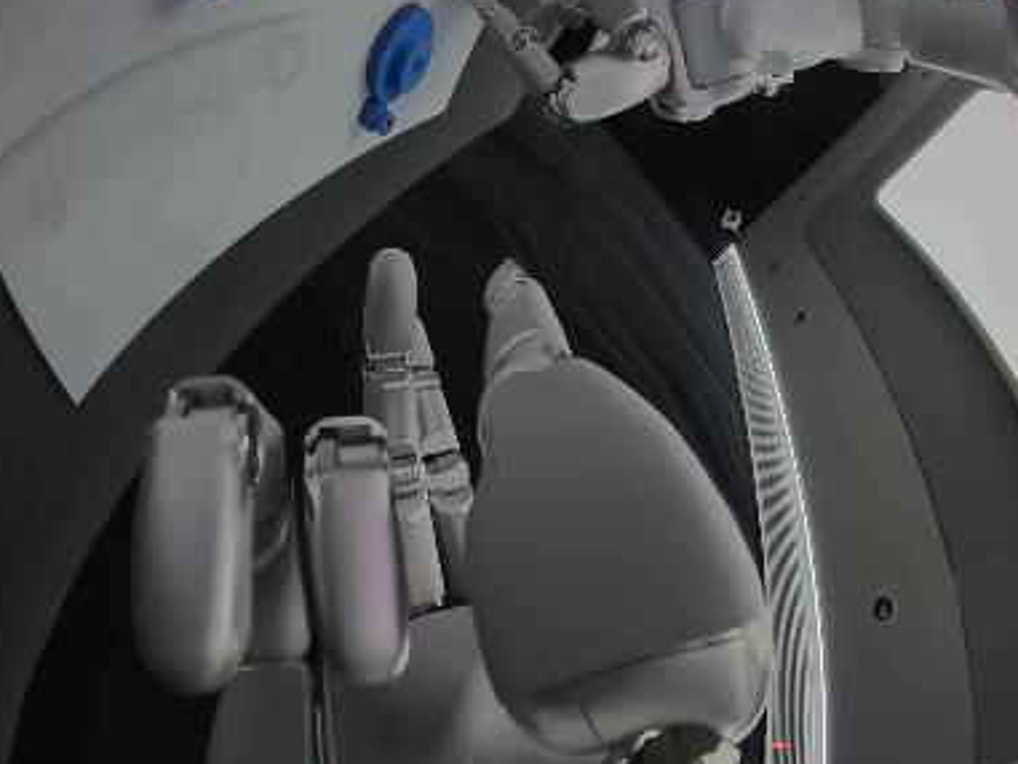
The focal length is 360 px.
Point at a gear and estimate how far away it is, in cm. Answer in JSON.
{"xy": [396, 49], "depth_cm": 18.9}
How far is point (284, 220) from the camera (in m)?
0.233
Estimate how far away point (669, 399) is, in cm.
119.7
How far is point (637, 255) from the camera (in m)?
1.482
